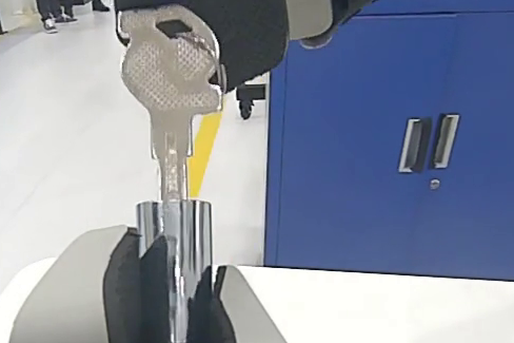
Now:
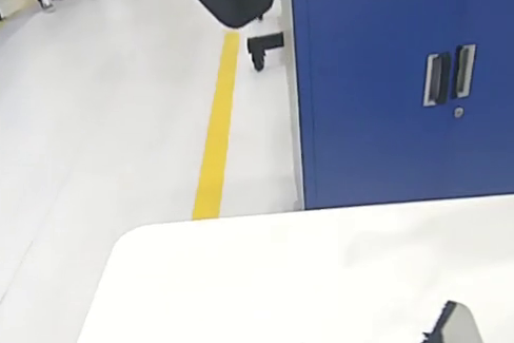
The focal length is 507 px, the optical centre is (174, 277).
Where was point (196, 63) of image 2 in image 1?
hidden
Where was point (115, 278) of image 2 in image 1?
[2, 315]
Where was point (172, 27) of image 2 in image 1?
hidden
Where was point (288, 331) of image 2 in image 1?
out of view
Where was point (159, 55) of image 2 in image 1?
hidden
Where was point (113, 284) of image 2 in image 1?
out of view
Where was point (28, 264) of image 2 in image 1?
out of view
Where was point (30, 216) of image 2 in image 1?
out of view
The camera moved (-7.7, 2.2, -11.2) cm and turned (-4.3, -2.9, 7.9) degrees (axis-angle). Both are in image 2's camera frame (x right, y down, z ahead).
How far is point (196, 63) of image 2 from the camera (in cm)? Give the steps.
In image 1: hidden, so can't triangulate
Depth by eye ≈ 290.9 cm
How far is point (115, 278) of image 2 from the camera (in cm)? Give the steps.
In image 1: (2, 315)
Lens distortion: small
With the camera's turn undone = (2, 315) rotated by (4.3, 2.9, -7.9) degrees = (35, 298)
Shift in x = 35 - 115 = -80 px
Pixels from centre = 35 - 174 = -139 px
Depth = (focal length × move right - pixels from centre × move ahead) / shift = (507 × (-7.7) - (-139) × (-11.2)) / (-80) = (-3903.9 - 1556.8) / (-80) = -5460.7 / (-80) = 68.3 cm
